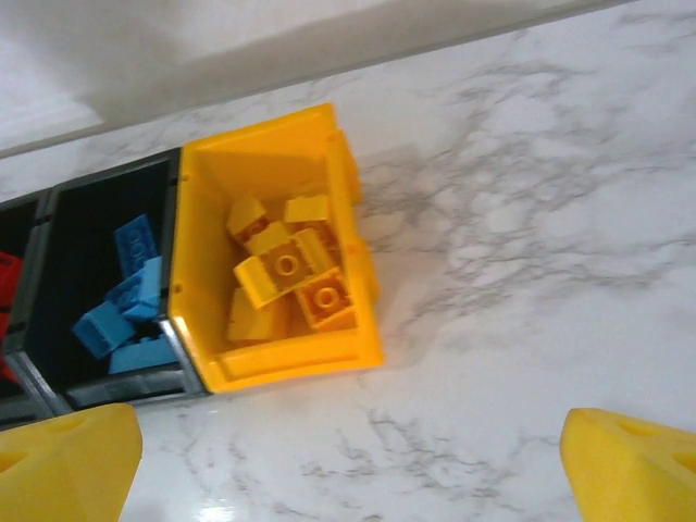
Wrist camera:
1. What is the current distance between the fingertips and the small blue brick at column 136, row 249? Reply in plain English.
Around 32.9cm, I'd say.
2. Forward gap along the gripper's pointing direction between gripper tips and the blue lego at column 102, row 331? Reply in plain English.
The blue lego at column 102, row 331 is 18.9cm ahead.
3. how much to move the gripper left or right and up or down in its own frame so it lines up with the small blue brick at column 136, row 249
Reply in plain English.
Shift 18.4cm to the left and 6.8cm down.
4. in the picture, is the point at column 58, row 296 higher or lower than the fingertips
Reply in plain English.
The point at column 58, row 296 is higher in the picture.
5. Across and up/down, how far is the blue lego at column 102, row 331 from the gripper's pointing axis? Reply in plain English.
The alignment correction needed for the blue lego at column 102, row 331 in gripper coordinates is 18.1cm to the left and 10.1cm down.
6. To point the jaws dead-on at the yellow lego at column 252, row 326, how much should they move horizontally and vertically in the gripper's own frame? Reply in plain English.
The gripper should go 6.7cm to the left and 8.8cm down.
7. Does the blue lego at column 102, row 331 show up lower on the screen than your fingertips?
No.
